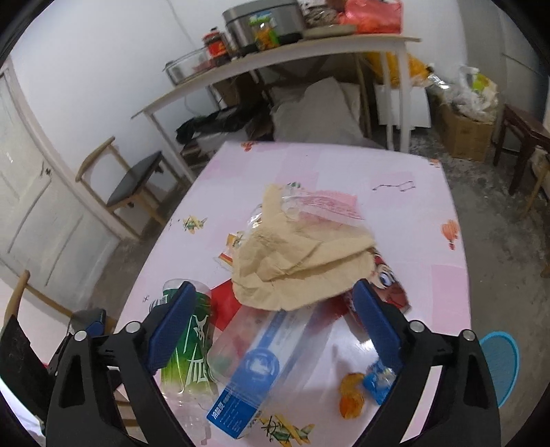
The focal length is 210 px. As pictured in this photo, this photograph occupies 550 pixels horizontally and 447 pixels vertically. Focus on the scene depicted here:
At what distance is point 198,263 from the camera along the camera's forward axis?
372mm

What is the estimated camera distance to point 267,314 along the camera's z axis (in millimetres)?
232

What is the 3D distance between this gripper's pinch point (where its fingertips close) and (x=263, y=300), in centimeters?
5.8

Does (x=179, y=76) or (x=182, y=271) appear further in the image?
(x=179, y=76)

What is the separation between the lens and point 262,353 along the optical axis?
205 mm

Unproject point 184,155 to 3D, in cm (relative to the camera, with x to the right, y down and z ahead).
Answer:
(-73.1, -59.3, 158.7)

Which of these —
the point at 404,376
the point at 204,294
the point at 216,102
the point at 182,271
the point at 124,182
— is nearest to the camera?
the point at 404,376

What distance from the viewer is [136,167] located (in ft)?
3.71

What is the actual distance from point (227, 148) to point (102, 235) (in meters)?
1.41

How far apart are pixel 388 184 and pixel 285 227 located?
0.852 ft

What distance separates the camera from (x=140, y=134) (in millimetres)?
1223

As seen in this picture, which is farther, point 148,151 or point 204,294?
point 148,151

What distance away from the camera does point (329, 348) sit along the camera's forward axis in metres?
0.22

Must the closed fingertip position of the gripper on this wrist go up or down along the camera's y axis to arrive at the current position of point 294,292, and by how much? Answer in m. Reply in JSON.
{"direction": "down", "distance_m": 0.024}

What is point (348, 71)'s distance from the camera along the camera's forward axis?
111.1cm

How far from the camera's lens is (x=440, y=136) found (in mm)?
1009

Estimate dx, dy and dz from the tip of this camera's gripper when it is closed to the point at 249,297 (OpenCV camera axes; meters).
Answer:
(-0.022, 0.025, 0.050)

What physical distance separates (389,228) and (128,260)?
159.1 centimetres

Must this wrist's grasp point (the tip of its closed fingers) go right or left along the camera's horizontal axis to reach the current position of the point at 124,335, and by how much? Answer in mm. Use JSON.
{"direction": "left", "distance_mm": 57}

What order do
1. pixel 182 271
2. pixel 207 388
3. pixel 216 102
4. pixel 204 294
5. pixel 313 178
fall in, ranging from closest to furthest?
1. pixel 207 388
2. pixel 204 294
3. pixel 182 271
4. pixel 313 178
5. pixel 216 102

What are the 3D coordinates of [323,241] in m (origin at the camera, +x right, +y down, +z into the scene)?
(0.051, 0.014, 0.206)

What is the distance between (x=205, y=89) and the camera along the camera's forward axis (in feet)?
4.04

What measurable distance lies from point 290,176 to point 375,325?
398 mm

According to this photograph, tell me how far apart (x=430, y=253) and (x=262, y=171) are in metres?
0.39

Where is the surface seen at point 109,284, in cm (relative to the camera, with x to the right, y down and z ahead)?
(-120.1, 42.6, 118.4)

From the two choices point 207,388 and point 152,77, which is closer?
point 207,388

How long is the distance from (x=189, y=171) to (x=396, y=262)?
3.845ft
